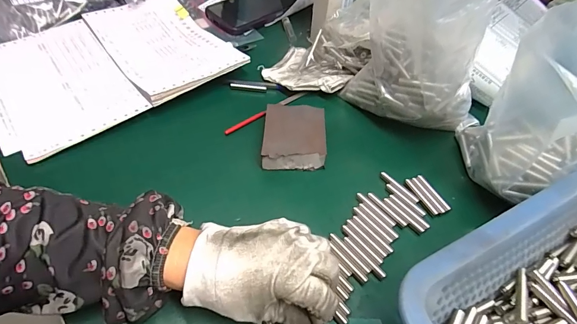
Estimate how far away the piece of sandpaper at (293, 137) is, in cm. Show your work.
Edges: (262, 138), (326, 138)
Actual size ≈ 7.2 cm
Size in the image = 326 − 262 = 64 px
Focal length ≈ 350 px
Distance from the camera = focal length × actual size / size in the image = 350 × 7.2 / 64 = 39.4 cm
